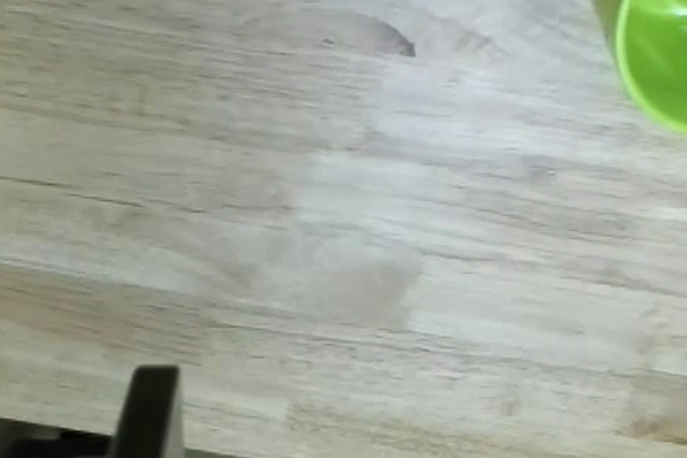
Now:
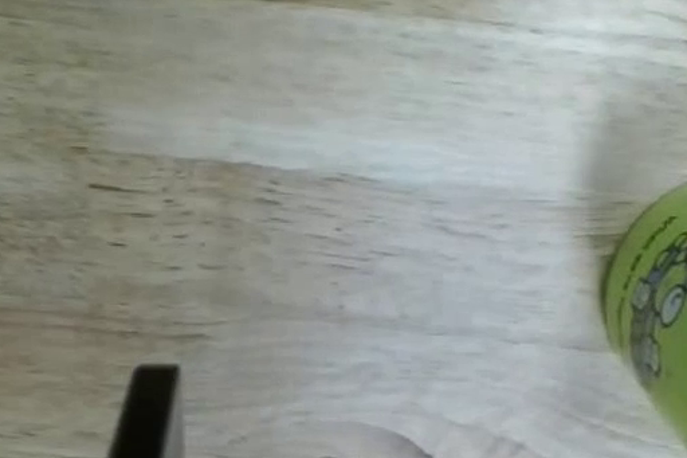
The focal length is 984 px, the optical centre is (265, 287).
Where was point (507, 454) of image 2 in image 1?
[475, 46]
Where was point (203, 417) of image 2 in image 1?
out of view
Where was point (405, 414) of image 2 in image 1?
[394, 7]
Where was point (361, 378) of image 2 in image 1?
out of view
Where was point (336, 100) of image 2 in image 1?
out of view
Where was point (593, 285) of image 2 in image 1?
out of view
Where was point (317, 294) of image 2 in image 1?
out of view
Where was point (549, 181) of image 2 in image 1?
out of view
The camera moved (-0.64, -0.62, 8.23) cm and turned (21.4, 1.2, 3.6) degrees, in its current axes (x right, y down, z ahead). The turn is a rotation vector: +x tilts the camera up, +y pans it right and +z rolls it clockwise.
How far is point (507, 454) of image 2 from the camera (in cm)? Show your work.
In image 1: (475, 46)
Lens distortion: small
With the camera's turn undone = (475, 46) rotated by (-21.4, -1.2, -3.6) degrees = (445, 407)
Disparity in x = 445 - 507 = -62 px
Pixels from centre = 445 - 265 = 180 px
Depth = (focal length · move right - pixels from centre · move ahead) / disparity = (984 · (-0.64) - 180 · 8.23) / (-62) = (-629.76 - 1481.4) / (-62) = -2111.16 / (-62) = 34.1 cm
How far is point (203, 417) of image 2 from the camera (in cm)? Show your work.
In image 1: out of view, so can't triangulate
Estimated depth ≈ 34.6 cm
